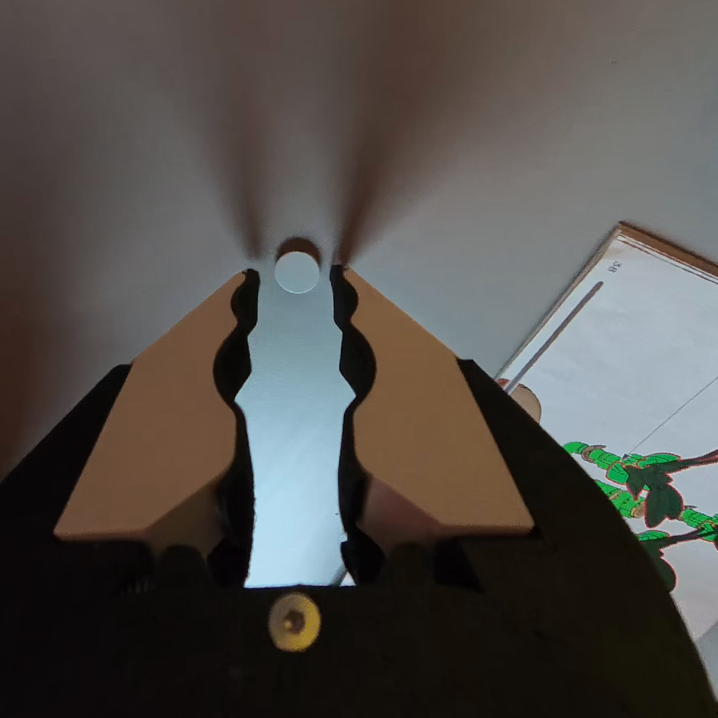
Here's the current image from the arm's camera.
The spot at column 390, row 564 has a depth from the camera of 6.3 cm.
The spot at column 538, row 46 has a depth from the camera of 11.8 cm.
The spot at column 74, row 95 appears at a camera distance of 11.5 cm.
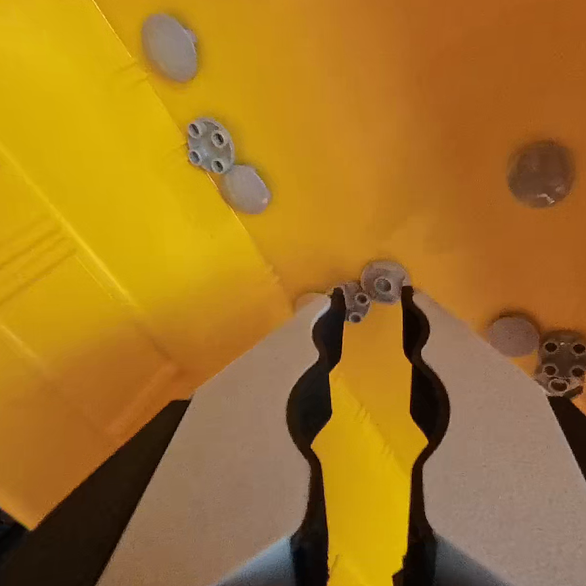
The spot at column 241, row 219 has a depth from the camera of 17.9 cm.
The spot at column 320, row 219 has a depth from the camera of 16.5 cm.
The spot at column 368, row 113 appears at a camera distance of 13.9 cm.
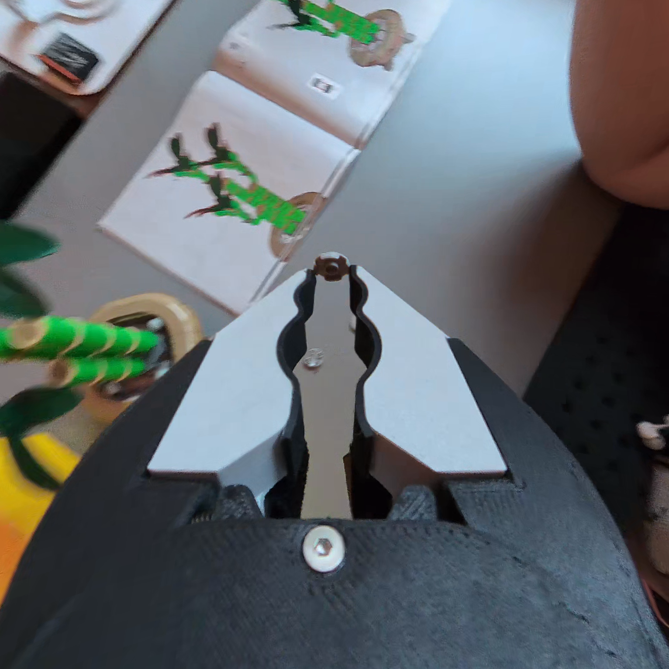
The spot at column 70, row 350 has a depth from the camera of 19.5 cm.
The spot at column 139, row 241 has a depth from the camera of 33.0 cm.
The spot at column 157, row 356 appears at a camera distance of 27.0 cm.
